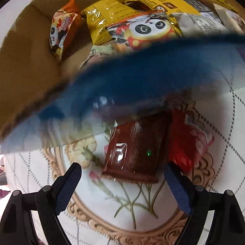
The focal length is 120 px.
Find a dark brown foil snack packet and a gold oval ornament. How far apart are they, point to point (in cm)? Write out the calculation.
Dark brown foil snack packet: at (137, 150), depth ≈ 10.6 cm
Gold oval ornament: at (101, 192), depth ≈ 12.0 cm
Offset across the image ≈ 6.4 cm
Depth offset = 12.0 − 10.6 = 1.4 cm
Total distance = √(offset across the image² + depth offset²) = √(6.4² + 1.4²) = 6.6 cm
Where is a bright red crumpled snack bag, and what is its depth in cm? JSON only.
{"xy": [189, 138], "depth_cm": 9.9}
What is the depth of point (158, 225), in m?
0.11
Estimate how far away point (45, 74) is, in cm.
13.0
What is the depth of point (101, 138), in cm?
12.5
